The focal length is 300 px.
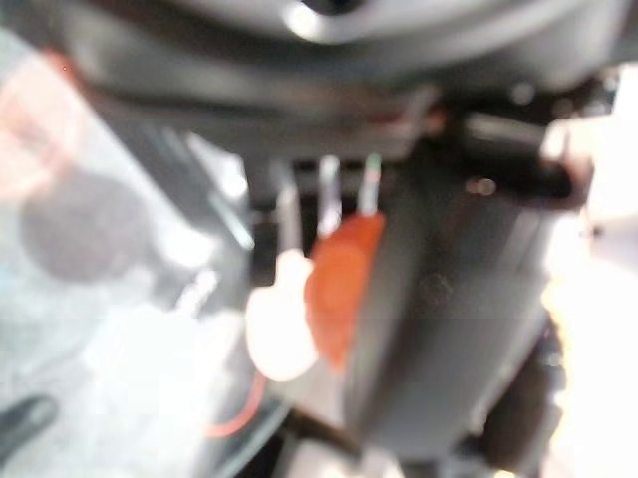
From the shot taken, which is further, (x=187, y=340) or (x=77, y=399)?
(x=187, y=340)

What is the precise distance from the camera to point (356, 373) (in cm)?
8.0

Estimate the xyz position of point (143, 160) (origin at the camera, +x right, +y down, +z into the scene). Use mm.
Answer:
(-188, -88, 299)

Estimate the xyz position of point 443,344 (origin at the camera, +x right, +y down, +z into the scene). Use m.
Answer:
(0.023, 0.019, 0.062)

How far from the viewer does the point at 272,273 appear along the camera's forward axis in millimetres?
110

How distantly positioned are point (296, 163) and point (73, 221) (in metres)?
0.243

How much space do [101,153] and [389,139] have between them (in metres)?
0.305

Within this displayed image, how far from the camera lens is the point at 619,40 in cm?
4.3

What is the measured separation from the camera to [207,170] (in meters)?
0.356

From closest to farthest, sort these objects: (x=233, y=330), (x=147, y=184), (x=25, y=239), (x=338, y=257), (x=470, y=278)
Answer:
(x=470, y=278)
(x=338, y=257)
(x=25, y=239)
(x=147, y=184)
(x=233, y=330)

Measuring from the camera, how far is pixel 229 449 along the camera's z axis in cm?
40.1

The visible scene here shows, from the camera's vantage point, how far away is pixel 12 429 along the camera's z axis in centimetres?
22.7

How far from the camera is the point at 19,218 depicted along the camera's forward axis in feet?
0.748

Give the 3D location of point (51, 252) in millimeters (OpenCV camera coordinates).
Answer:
(-229, 2, 245)

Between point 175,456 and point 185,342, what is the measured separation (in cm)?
13.1

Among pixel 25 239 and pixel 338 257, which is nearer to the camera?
pixel 338 257

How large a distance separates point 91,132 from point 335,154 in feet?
0.962

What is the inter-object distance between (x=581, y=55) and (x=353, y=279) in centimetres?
9.6

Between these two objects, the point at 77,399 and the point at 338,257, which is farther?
the point at 77,399

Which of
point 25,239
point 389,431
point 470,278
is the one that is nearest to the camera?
point 470,278

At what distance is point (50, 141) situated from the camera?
0.792 ft

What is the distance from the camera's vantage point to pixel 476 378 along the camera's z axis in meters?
0.065

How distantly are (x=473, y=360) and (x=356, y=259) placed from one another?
7.0 centimetres
